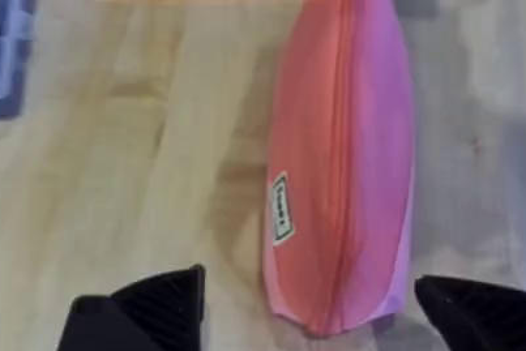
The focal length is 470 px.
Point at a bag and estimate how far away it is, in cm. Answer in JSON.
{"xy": [336, 249], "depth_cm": 20.8}
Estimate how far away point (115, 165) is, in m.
0.327
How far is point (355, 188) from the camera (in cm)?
21.1
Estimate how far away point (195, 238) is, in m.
0.305
